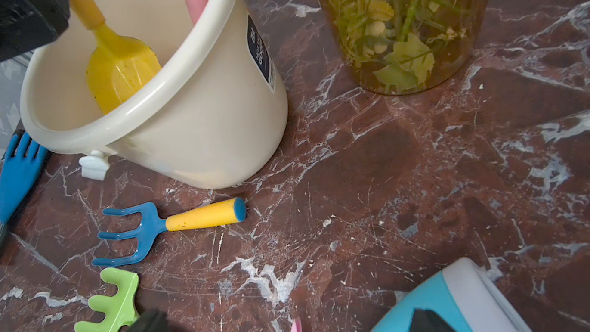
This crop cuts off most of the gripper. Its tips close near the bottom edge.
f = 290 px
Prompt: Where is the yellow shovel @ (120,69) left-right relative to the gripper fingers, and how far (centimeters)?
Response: Left 14.9 cm.

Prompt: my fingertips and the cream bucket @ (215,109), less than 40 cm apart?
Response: Yes.

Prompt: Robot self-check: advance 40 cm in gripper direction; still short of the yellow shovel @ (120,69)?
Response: No.

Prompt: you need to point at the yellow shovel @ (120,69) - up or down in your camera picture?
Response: Up.

